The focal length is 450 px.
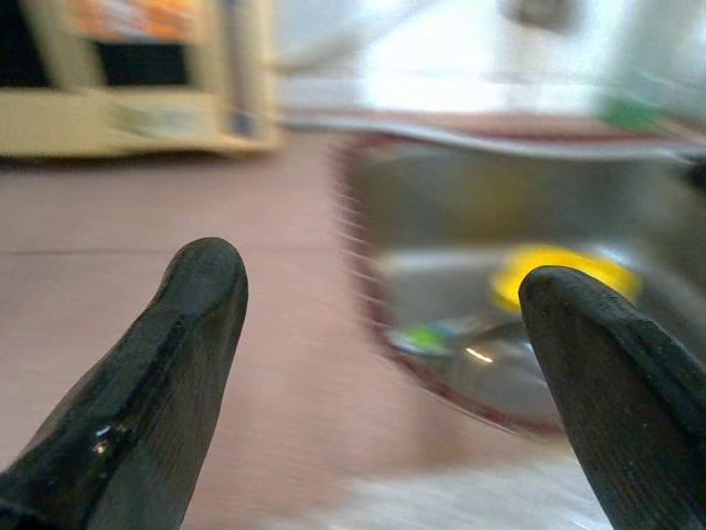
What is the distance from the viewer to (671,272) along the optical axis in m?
0.502

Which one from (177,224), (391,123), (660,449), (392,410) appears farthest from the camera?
(391,123)

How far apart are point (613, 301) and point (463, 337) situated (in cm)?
36.0

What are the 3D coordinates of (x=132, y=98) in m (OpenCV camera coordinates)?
(-0.151, -0.113, 0.300)

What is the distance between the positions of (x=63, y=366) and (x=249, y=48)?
0.226 metres

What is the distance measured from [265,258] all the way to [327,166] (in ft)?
0.454

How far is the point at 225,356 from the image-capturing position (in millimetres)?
86

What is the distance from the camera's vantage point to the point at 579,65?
50.7cm

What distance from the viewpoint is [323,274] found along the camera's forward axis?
10.19 inches

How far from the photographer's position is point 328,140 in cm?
41.6

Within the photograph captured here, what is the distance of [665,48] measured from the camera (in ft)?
1.473

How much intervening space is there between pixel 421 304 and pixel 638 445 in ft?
1.300

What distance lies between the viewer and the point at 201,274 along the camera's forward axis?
84 millimetres

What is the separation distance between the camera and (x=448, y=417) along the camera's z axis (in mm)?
187

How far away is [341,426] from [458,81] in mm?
433

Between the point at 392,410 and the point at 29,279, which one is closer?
the point at 392,410

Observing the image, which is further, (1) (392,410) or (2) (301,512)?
(1) (392,410)

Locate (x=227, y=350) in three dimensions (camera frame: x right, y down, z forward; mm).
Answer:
(-25, 17, 87)

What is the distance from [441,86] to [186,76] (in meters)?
0.297

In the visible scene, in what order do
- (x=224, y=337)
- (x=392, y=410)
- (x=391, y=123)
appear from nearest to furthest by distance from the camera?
(x=224, y=337) < (x=392, y=410) < (x=391, y=123)

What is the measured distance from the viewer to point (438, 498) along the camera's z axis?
0.140 meters

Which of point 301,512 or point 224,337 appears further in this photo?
point 301,512

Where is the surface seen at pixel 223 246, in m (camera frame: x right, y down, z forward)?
(-0.028, -0.004, 0.095)
